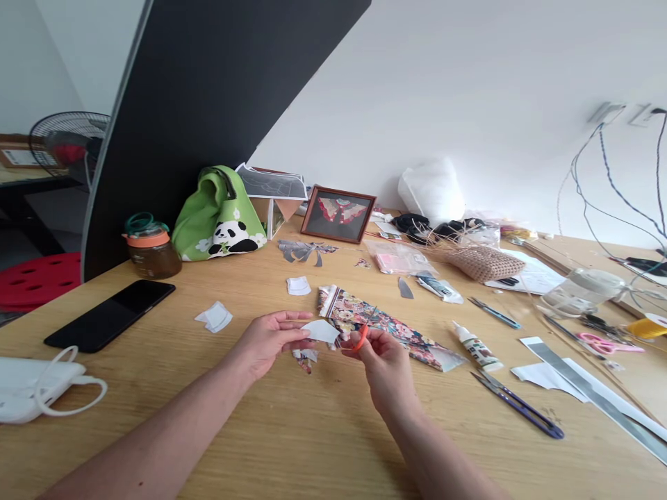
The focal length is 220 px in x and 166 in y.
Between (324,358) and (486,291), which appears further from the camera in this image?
(486,291)

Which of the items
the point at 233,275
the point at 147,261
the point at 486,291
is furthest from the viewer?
the point at 486,291

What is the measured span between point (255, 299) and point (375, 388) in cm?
29.5

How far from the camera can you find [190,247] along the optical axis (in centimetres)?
50.6

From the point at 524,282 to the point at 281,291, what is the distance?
2.416ft

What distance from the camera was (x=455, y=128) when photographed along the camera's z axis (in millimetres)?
1258

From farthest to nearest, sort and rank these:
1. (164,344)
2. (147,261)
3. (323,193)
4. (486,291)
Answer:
1. (323,193)
2. (486,291)
3. (147,261)
4. (164,344)

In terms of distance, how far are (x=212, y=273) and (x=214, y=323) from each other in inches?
6.87

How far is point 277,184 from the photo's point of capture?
0.635 meters

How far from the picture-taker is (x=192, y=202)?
1.719 ft

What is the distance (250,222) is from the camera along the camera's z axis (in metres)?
0.549

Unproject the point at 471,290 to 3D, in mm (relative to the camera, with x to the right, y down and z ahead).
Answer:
(389, 151, 630)

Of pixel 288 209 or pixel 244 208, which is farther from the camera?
pixel 288 209

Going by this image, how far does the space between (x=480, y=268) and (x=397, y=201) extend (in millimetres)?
745

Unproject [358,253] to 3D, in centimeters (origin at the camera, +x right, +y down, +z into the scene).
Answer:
(8.1, 1.7, 71.3)

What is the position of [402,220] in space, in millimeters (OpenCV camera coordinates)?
(311, -178, 995)

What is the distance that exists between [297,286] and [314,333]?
0.652ft

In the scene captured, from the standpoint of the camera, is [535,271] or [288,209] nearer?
[288,209]

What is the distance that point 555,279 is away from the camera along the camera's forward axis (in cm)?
78.5

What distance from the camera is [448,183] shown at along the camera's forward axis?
1.068 meters

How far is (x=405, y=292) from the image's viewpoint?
56.3 centimetres

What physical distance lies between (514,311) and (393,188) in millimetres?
944

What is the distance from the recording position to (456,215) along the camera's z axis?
1109 mm
